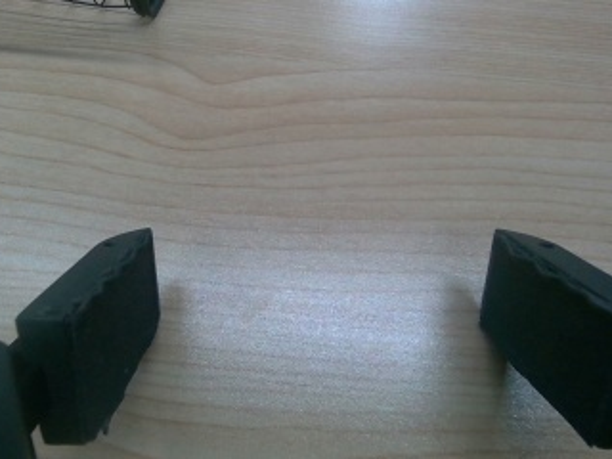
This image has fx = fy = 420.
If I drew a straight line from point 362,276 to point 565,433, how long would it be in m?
0.057 metres
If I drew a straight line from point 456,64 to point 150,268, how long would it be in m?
0.128 metres
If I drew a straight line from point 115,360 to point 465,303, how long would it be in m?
0.084 metres
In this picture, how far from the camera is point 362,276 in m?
0.112 metres
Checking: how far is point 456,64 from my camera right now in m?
0.150 metres
